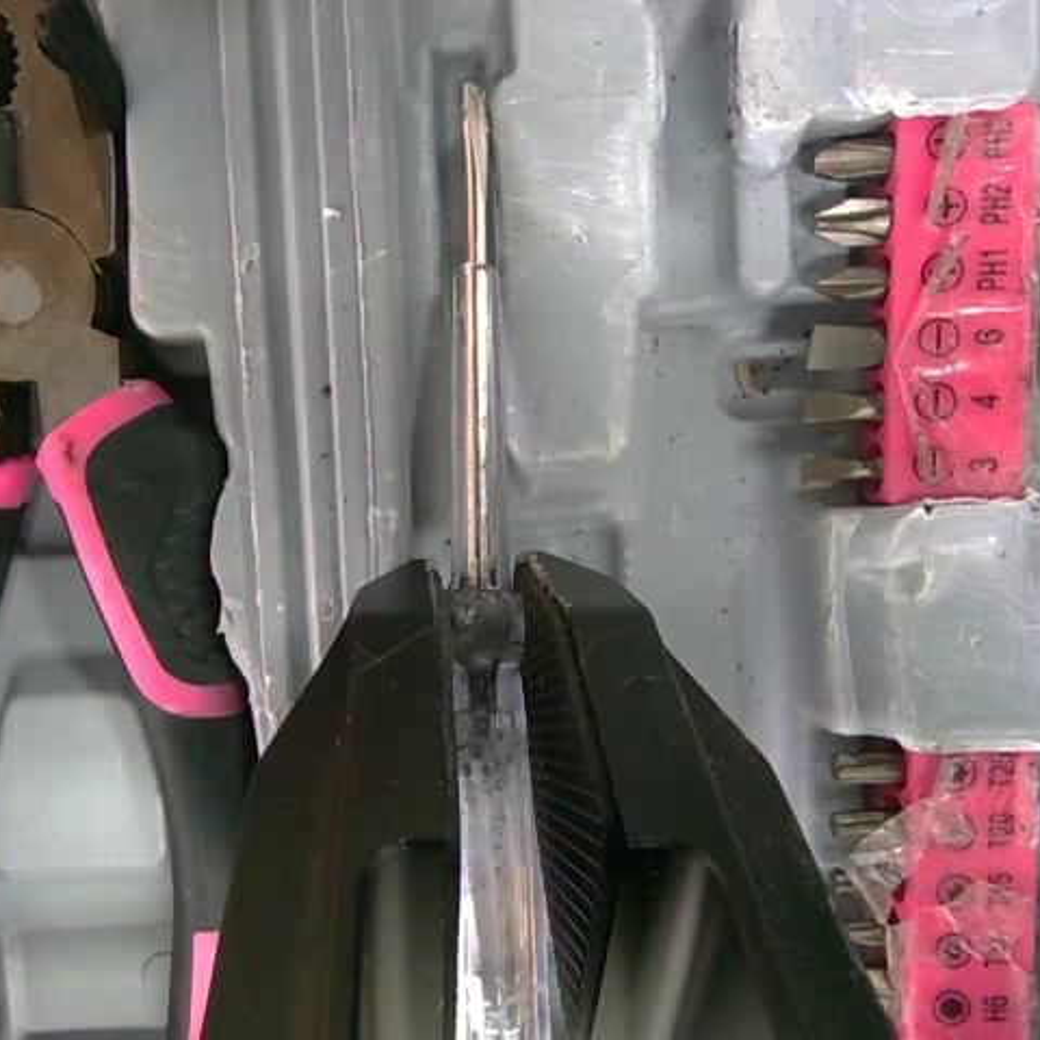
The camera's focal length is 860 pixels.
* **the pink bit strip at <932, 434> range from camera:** 10.4 centimeters
